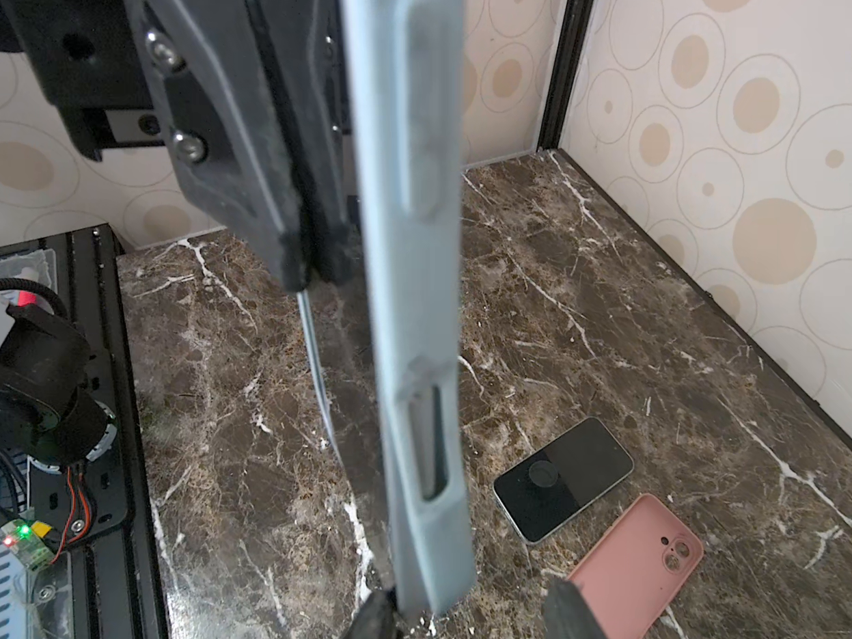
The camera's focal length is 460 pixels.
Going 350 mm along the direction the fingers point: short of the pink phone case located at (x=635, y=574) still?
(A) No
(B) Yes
A
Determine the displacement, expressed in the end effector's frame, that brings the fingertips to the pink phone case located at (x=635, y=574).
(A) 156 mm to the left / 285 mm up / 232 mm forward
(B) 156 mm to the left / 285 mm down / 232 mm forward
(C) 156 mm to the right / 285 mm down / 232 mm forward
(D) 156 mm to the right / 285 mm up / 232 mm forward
C
